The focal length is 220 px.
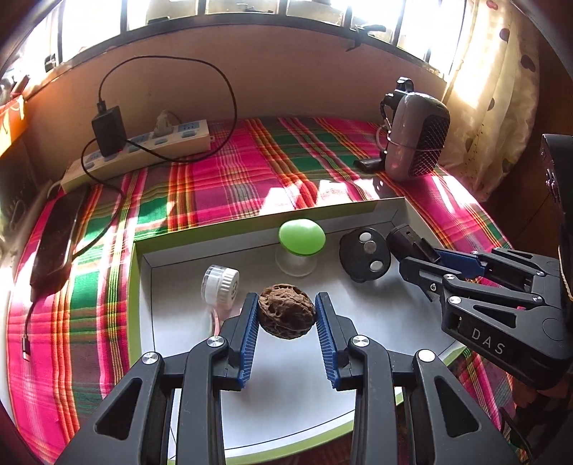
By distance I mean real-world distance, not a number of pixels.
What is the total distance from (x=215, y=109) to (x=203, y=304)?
0.35 meters

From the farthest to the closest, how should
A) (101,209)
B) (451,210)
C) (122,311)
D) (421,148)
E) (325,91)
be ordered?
(325,91) → (451,210) → (421,148) → (101,209) → (122,311)

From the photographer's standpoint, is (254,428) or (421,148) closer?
(254,428)

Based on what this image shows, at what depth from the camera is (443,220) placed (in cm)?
24.0

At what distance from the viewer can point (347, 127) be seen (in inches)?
15.55

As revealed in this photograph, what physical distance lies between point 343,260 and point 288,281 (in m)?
0.05

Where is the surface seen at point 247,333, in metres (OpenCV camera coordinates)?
(-0.016, 0.037, 0.085)

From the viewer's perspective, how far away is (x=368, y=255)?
0.16 metres

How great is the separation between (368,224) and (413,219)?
4.6cm

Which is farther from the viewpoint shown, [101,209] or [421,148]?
[421,148]

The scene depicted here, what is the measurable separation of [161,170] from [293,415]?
0.29 metres

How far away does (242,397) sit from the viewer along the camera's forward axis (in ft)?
0.36

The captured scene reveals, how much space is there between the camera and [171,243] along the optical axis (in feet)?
0.47

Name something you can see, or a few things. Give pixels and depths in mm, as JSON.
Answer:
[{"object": "white box", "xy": [215, 238], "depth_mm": 154}]

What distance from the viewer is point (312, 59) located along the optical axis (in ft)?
1.01

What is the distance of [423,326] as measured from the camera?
0.15m

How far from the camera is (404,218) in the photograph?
7.79 inches

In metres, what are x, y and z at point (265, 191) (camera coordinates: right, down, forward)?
(-0.022, -0.054, 0.226)
